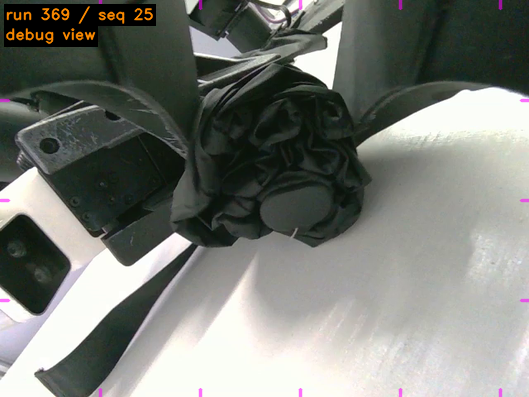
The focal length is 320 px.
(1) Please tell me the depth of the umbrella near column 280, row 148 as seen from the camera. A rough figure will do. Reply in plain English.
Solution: The distance from the camera to the umbrella near column 280, row 148 is 11 cm.
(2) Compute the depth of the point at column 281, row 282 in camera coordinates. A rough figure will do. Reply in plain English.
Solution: The camera sees the point at column 281, row 282 at a depth of 13 cm.
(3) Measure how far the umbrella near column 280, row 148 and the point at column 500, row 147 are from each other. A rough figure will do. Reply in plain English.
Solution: distance from the umbrella near column 280, row 148 to the point at column 500, row 147 is roughly 6 cm
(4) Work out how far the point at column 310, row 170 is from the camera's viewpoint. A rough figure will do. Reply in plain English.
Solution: The point at column 310, row 170 sits 11 cm from the camera.
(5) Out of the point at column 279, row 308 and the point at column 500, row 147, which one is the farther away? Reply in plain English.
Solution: Comparing the point at column 279, row 308 with the point at column 500, row 147, the object at greater depth is the point at column 279, row 308.
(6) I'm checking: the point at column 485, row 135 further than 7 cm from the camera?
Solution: Yes.
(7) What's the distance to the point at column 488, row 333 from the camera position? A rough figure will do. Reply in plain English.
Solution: The scene depth at the point at column 488, row 333 is 6 cm.
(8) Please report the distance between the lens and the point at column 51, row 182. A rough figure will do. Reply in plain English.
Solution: In this image, the depth of the point at column 51, row 182 is roughly 15 cm.
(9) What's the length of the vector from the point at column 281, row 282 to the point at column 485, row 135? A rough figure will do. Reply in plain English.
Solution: The distance of the point at column 281, row 282 from the point at column 485, row 135 is about 8 cm.
